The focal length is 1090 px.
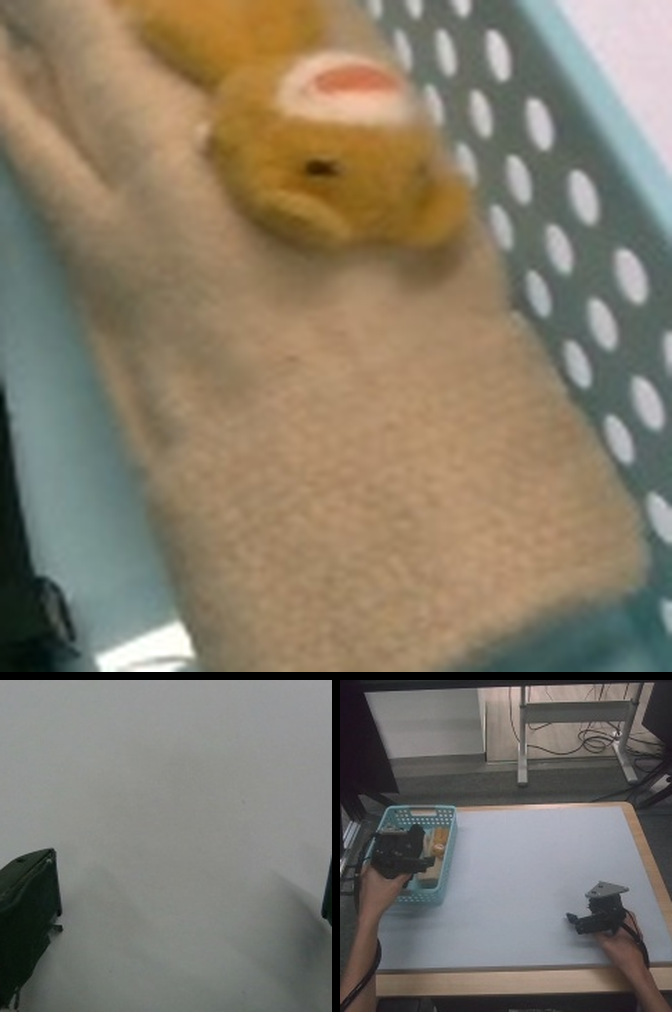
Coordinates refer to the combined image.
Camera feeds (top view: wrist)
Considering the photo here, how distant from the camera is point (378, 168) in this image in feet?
0.58

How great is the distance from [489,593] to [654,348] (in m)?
0.04

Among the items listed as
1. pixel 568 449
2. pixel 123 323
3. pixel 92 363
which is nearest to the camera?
pixel 568 449

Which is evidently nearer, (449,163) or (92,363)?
(449,163)

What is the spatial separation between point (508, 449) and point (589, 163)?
0.05 meters

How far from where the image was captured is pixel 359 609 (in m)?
0.17

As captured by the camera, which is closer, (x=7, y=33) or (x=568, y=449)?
(x=568, y=449)

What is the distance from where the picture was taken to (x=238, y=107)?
0.606ft

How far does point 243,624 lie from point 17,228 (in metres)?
0.11

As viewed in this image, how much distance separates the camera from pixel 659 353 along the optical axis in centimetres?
16.0

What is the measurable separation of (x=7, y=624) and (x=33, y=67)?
0.11 metres

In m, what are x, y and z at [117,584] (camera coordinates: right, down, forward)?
(-0.040, 0.045, 0.204)

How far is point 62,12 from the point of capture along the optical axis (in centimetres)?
21.7

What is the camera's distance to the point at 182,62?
0.658 feet

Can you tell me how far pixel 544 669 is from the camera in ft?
0.65

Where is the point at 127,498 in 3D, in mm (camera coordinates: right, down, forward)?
(-39, 31, 211)

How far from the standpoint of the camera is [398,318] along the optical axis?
0.18 metres

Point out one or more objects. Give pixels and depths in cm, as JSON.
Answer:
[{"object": "cuff", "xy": [404, 528], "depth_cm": 16.8}]
